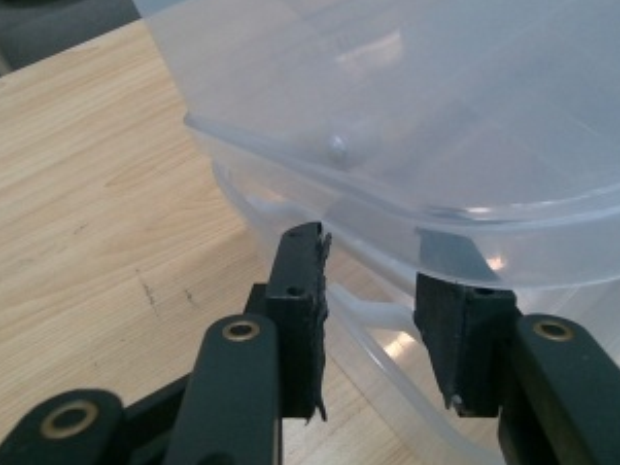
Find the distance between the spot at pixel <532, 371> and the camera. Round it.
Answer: 6 cm.
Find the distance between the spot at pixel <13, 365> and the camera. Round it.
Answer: 26 cm.
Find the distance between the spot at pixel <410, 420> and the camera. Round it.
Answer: 23 cm.
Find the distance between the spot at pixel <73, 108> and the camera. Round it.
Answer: 38 cm.
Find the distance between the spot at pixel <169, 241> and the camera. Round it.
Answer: 30 cm.
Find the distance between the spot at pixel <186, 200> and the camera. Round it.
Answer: 32 cm.
